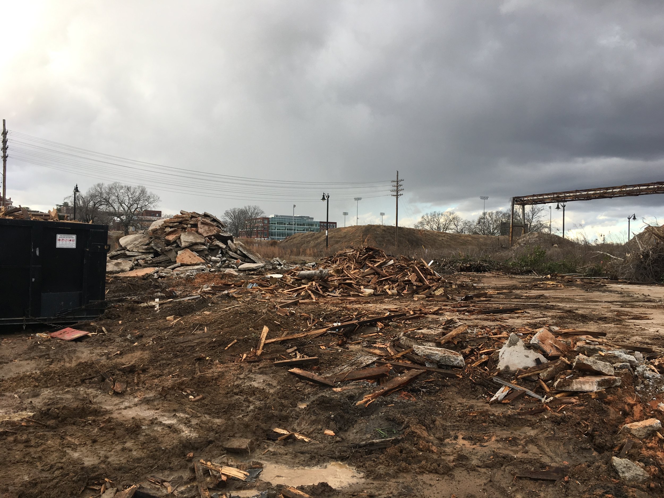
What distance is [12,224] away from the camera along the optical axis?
653 centimetres

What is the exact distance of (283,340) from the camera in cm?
658

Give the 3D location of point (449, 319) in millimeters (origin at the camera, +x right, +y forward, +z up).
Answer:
(2584, 8156, -1548)

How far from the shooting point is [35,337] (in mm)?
6484

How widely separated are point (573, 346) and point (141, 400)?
19.0 ft

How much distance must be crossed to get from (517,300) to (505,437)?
9.12 metres

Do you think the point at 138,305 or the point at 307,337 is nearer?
the point at 307,337

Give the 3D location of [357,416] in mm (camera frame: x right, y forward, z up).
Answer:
(273, 4039, -1828)

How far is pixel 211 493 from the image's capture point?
109 inches

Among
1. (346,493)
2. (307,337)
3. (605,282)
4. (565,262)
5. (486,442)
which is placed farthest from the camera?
(565,262)

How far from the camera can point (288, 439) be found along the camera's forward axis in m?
3.61

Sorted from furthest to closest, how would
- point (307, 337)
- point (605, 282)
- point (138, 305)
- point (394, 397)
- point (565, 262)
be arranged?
point (565, 262)
point (605, 282)
point (138, 305)
point (307, 337)
point (394, 397)

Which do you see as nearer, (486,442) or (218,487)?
(218,487)

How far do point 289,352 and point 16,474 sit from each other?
3.65 metres

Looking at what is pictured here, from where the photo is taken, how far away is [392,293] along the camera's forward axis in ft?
41.9

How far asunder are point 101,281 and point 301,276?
23.0ft

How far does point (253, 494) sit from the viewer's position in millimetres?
2742

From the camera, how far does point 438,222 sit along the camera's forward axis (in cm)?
7975

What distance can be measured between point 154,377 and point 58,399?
110 cm

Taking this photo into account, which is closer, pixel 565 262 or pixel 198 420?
pixel 198 420

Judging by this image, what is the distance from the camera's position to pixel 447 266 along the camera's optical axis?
75.2 feet

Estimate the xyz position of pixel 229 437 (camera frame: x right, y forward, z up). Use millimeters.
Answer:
(-986, 3562, -1811)

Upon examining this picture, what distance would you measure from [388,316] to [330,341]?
1986 millimetres
